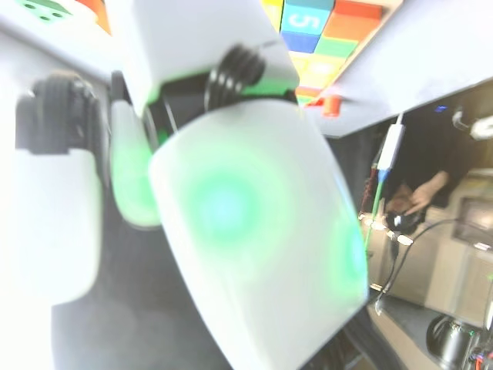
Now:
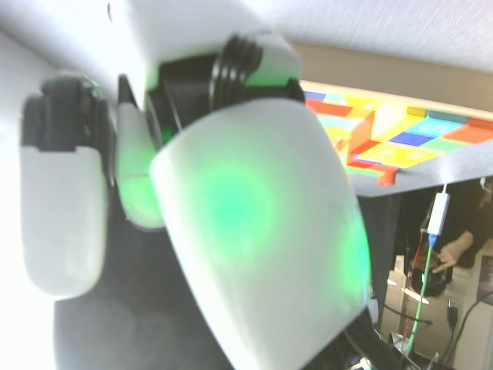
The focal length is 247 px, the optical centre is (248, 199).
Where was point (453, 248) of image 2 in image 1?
[426, 189]
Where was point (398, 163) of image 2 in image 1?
[313, 82]
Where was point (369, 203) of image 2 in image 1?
[340, 146]
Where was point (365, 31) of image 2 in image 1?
out of view
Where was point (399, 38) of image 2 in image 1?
out of view
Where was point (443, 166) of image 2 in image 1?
[384, 89]
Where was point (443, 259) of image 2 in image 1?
[415, 201]
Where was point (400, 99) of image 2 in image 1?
out of view
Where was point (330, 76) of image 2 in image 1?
out of view
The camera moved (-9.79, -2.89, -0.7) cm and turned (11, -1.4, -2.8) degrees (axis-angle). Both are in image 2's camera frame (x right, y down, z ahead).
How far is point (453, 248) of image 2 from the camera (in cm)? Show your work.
In image 1: (426, 189)
Lens distortion: too large to triangulate
Estimated depth ≈ 110.0 cm
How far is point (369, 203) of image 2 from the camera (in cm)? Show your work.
In image 1: (340, 146)
Lens distortion: small
Corrected for the turn = (340, 146) rotated by (-11, 1.4, 2.8) degrees = (346, 199)
Parallax in x = 346 - 369 = -23 px
Pixels from centre = 346 - 248 = 98 px
Depth = (focal length · move right - pixels from centre · move ahead) / parallax = (247 · (-9.79) - 98 · (-0.7)) / (-23) = (-2418.13 - (-68.6)) / (-23) = -2349.53 / (-23) = 102.2 cm
